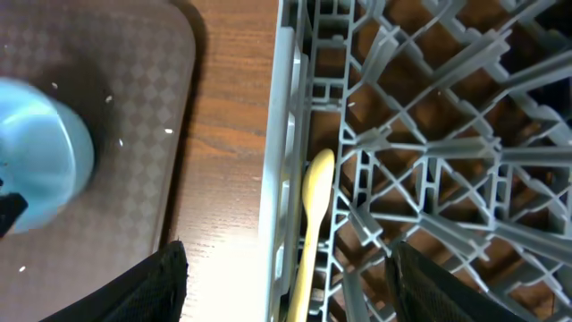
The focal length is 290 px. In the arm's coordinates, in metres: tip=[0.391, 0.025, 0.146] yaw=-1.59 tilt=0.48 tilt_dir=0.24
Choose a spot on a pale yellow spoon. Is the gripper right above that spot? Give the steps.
Pale yellow spoon: at (316, 186)
Where the gripper would land: (306, 212)
Gap right in the image ≈ 0.008 m
Gap up in the image ≈ 0.020 m
Image right, in the arm's axes = (cos(yaw), sin(yaw)) = (cos(-1.59), sin(-1.59)) = (-0.019, -1.000)
Image up, in the arm's axes = (-sin(yaw), cos(yaw)) = (1.000, -0.019)
Move = gap right · image right + gap up · image up = 0.008 · (-0.019, -1.000) + 0.020 · (1.000, -0.019) = (0.020, -0.008) m
New position = tip + move = (0.391, 0.025) + (0.020, -0.008) = (0.411, 0.017) m
Length of the move = √(0.020² + (-0.008)²) = 0.022 m
Lined up (within 0.02 m)? 0.022 ≥ 0.02, so no
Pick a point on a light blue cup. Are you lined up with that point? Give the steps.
Light blue cup: at (46, 144)
Where the gripper would land: (306, 212)
Gap right in the image ≈ -0.244 m
Gap up in the image ≈ 0.055 m
Image right, in the arm's axes = (cos(yaw), sin(yaw)) = (cos(-1.59), sin(-1.59)) = (-0.019, -1.000)
Image up, in the arm's axes = (-sin(yaw), cos(yaw)) = (1.000, -0.019)
Move = gap right · image right + gap up · image up = -0.244 · (-0.019, -1.000) + 0.055 · (1.000, -0.019) = (0.060, 0.243) m
New position = tip + move = (0.391, 0.025) + (0.060, 0.243) = (0.451, 0.268) m
Length of the move = √(0.060² + 0.243²) = 0.250 m
Lined up (within 0.02 m)? 0.250 ≥ 0.02, so no
